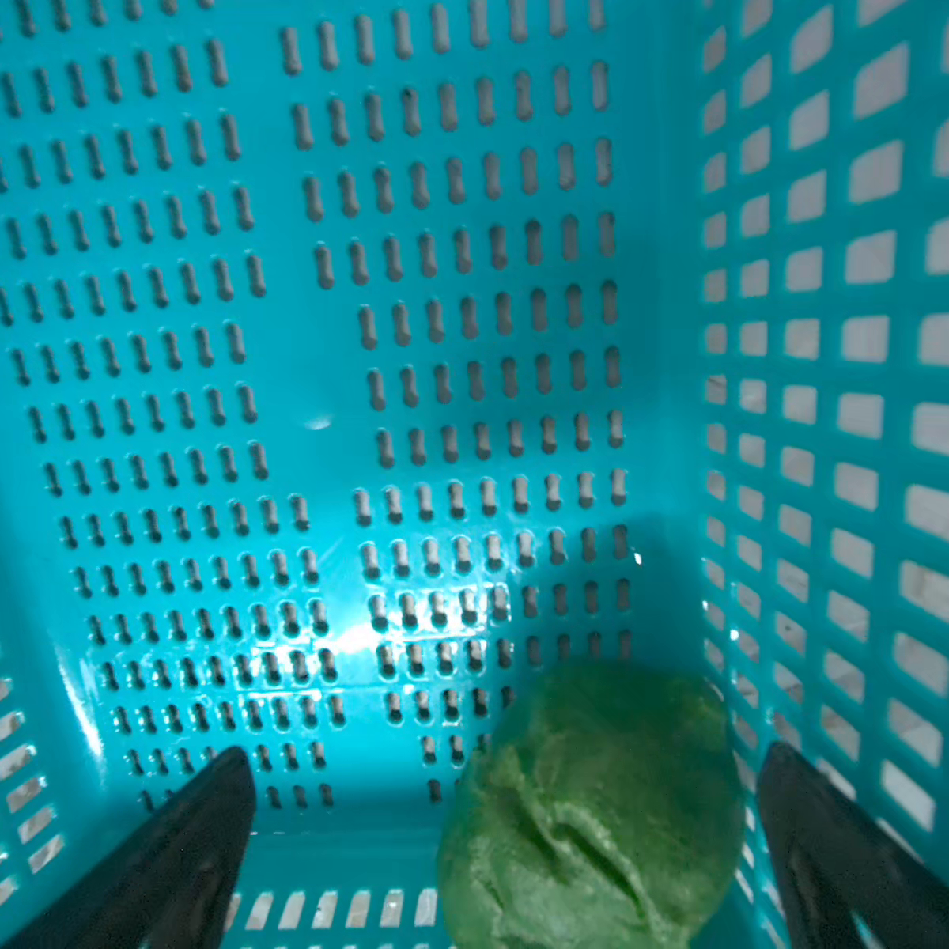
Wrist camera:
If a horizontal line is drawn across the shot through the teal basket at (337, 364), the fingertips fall below it.
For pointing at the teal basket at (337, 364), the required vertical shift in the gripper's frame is up.
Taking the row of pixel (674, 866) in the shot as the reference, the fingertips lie above it.
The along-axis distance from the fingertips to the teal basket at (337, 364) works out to 7.8 cm.
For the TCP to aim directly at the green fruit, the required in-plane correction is 1.8 cm right and 2.6 cm down.
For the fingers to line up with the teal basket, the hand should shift 4.4 cm left.
